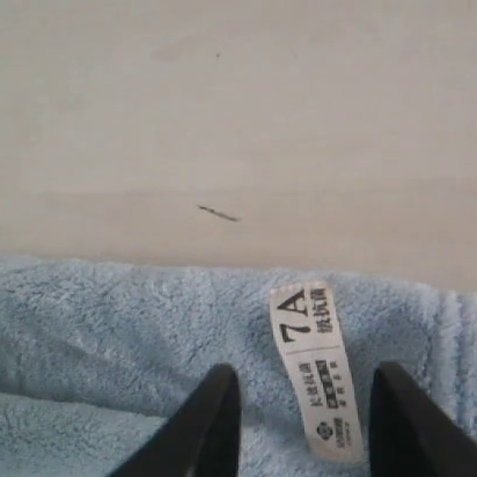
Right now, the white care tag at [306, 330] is 55mm from the gripper tips.
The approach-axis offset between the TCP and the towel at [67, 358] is 90mm.
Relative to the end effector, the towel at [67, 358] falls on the left.
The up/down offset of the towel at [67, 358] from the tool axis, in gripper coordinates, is 41mm down.
